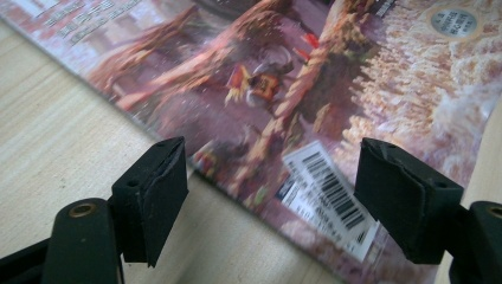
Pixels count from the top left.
Question: quick check: the magazine or the barcode label at (x=320, y=198) closer to cam?
Answer: the barcode label

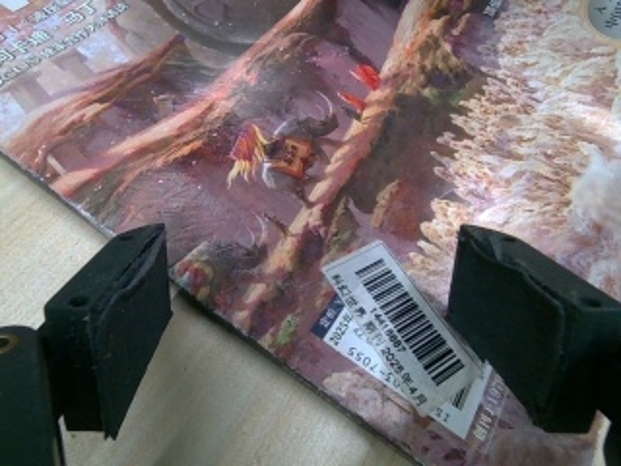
Question: quick check: the barcode label at (x=433, y=366) or the magazine closer to cam?
Answer: the barcode label

